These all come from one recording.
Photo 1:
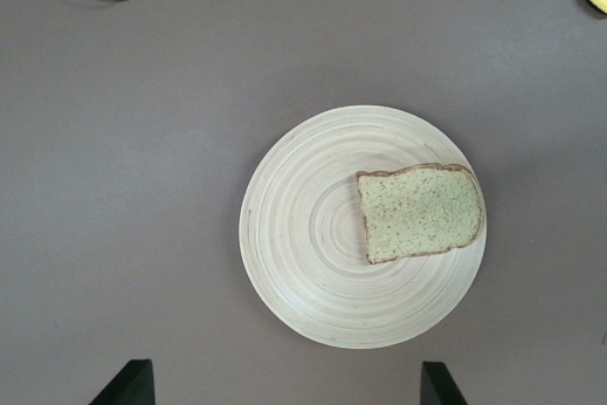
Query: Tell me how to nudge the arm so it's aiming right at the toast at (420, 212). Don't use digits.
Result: Fourteen centimetres right / three centimetres up
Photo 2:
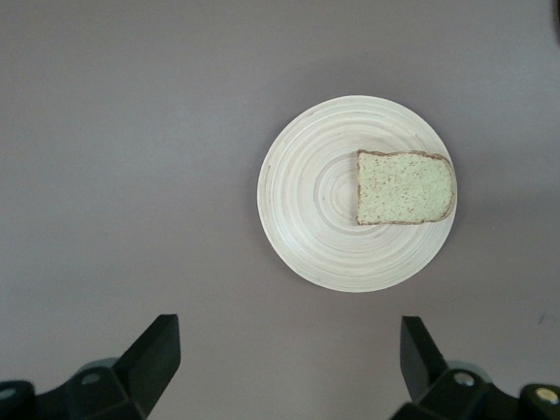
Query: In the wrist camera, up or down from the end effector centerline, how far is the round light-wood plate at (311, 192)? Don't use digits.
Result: Three centimetres up
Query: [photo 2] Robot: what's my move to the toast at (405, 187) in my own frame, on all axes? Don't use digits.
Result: Fifteen centimetres right / four centimetres up / forty-one centimetres forward
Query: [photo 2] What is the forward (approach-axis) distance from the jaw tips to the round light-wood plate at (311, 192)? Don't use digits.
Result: Forty-five centimetres
